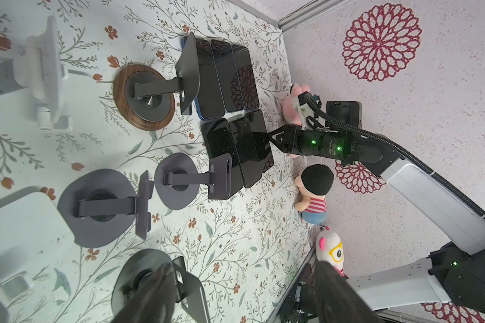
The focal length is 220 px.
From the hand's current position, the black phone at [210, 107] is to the left.
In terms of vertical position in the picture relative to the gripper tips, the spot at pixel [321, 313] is further down.
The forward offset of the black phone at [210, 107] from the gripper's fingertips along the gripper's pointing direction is 36 cm.
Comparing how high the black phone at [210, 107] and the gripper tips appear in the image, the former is higher.
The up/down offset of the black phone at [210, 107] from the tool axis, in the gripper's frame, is 4 cm down.
